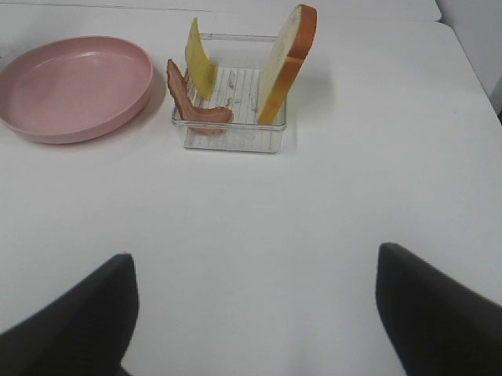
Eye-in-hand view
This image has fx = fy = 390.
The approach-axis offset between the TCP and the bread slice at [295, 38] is 34.4 cm.
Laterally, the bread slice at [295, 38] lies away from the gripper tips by 5.5 cm to the right.
